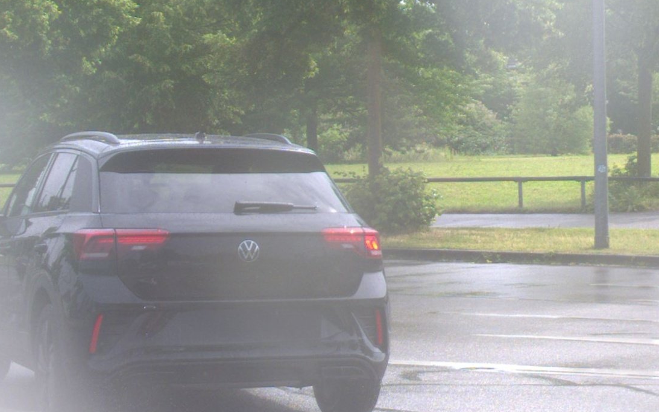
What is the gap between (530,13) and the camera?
31.5 meters

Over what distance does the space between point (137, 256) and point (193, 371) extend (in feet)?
2.00

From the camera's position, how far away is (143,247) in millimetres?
9908

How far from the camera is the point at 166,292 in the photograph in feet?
32.3

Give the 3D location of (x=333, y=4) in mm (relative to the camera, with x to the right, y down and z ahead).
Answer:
(56, -3129, 32269)

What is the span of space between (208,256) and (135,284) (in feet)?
1.23

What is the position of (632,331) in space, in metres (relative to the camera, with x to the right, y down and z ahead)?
(2.51, 1.03, 17.10)

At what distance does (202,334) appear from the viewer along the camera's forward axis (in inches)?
385

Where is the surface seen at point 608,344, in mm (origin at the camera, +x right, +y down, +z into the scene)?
(2108, 1036, 15584)

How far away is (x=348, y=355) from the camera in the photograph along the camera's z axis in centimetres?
1006

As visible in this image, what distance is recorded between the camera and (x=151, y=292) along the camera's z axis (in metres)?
9.83

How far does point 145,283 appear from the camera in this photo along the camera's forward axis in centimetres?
979

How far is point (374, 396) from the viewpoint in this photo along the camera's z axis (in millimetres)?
10267

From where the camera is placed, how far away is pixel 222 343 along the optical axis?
9.84 meters

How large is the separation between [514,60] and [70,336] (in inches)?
938
